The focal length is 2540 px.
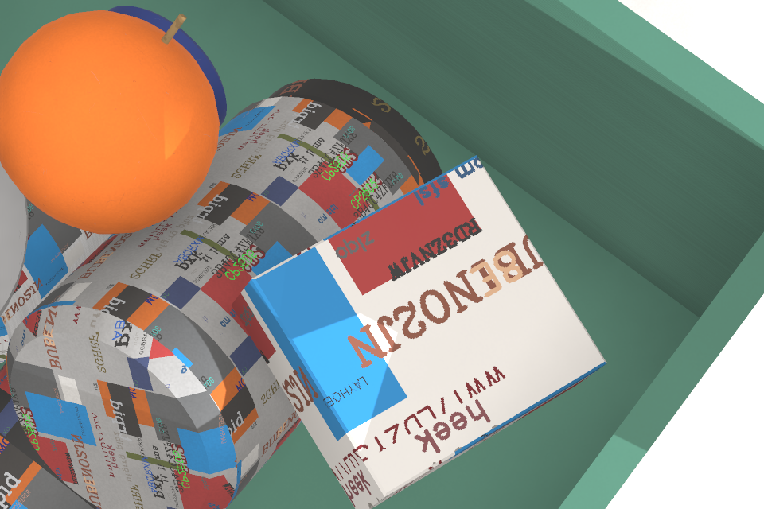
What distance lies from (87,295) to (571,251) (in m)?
0.244

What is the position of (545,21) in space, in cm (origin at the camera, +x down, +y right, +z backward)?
(-7.1, 5.0, -77.1)

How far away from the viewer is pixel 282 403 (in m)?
0.785

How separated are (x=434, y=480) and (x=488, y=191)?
18.9cm

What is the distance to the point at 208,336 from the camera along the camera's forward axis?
0.764 metres

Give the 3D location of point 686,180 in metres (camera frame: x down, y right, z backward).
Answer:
(-0.024, 0.097, -0.814)

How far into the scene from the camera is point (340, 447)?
751 mm

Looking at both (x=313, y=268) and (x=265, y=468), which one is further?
(x=265, y=468)

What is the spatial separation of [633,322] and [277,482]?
145mm

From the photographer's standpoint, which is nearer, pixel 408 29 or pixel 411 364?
pixel 411 364

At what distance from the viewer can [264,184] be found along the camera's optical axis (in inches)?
31.87

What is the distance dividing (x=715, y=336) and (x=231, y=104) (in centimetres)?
29.5

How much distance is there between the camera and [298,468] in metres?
0.933

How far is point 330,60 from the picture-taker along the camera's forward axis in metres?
0.968

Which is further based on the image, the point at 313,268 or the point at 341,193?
the point at 341,193

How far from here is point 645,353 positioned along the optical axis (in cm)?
94.4

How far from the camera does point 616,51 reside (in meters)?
0.751
